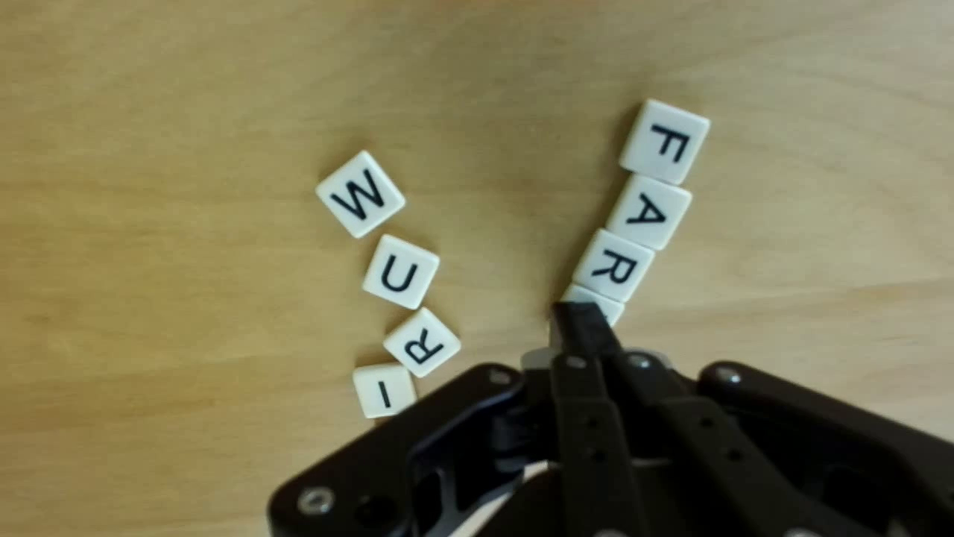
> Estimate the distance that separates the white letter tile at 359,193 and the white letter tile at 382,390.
2.6 inches
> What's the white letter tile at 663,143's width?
0.7 inches
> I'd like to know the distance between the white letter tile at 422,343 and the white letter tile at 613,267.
2.5 inches
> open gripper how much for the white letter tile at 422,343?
0.7 inches
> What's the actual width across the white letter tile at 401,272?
0.7 inches
